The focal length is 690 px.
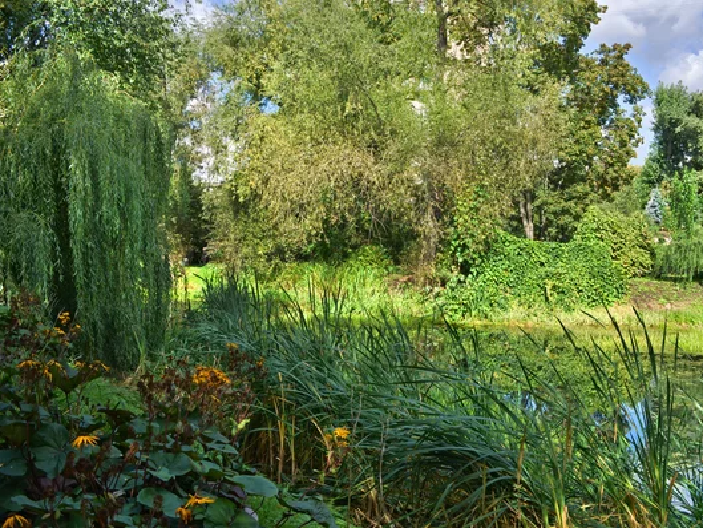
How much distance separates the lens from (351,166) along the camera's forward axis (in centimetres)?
1409

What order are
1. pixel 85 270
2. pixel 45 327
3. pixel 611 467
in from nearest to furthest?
pixel 611 467, pixel 45 327, pixel 85 270

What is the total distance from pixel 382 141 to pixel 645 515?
12535 mm

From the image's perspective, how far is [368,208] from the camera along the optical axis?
14.7m

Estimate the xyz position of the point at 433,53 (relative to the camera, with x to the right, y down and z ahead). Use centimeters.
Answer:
(177, -450, 1475)

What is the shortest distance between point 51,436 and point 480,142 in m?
13.2

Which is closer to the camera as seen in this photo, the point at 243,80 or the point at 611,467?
the point at 611,467

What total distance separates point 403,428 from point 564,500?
72 centimetres

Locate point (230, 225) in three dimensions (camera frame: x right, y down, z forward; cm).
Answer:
(-305, -97, 1746)

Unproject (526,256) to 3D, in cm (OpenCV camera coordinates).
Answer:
(360, -16, 1410)

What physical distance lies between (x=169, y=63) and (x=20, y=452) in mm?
15671

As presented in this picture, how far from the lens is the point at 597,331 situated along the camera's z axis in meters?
11.6

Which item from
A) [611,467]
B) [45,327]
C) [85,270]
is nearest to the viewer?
[611,467]

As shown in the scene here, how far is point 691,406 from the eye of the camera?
11.8 feet

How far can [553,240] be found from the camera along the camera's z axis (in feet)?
76.8

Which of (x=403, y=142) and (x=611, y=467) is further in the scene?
(x=403, y=142)

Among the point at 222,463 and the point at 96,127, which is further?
the point at 96,127

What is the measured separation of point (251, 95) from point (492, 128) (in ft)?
31.1

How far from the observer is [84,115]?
18.8 feet

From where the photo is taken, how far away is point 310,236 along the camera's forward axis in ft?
52.5

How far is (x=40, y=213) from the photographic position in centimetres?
554

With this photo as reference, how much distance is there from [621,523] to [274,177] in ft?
43.1

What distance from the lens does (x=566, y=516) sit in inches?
85.9
